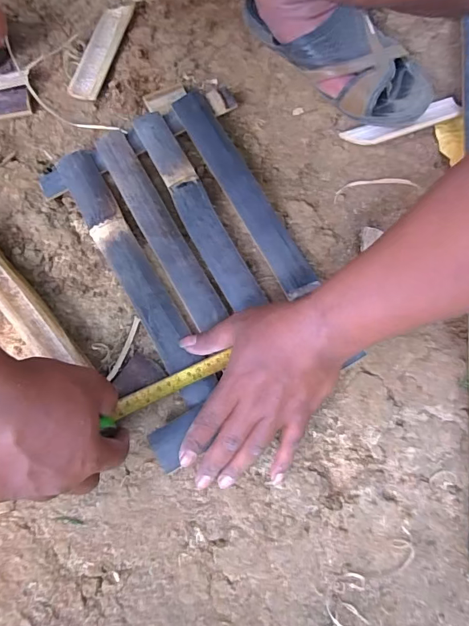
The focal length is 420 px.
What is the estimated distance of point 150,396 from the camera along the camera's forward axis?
0.377 meters

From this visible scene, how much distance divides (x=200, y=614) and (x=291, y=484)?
0.424ft

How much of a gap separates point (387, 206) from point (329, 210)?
6.5 cm

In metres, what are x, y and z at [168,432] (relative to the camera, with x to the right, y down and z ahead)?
(-0.058, 0.106, 0.372)

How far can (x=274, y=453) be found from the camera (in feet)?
1.254

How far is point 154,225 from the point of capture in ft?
1.423

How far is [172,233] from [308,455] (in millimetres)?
255

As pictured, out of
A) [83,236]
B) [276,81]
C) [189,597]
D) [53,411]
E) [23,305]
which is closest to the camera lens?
[53,411]

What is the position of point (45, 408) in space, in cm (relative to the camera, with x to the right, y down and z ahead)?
(-11.8, 6.0, 26.2)

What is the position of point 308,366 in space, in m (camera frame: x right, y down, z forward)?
(0.060, 0.044, 0.343)

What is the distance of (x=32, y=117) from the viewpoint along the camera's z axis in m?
0.496

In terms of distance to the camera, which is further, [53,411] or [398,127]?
[398,127]

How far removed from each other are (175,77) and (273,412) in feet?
1.368

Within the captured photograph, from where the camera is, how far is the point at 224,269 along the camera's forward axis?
424 mm

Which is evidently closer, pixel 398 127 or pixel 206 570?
pixel 206 570

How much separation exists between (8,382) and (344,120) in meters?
0.448

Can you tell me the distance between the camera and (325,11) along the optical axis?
45.9cm

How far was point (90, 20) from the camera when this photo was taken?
0.532 meters

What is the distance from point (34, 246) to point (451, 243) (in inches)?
15.49

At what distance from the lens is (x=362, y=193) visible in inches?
18.64

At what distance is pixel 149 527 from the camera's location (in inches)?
14.53

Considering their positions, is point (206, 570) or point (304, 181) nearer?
point (206, 570)

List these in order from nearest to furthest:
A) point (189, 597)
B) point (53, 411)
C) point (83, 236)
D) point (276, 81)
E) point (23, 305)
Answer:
1. point (53, 411)
2. point (189, 597)
3. point (23, 305)
4. point (83, 236)
5. point (276, 81)
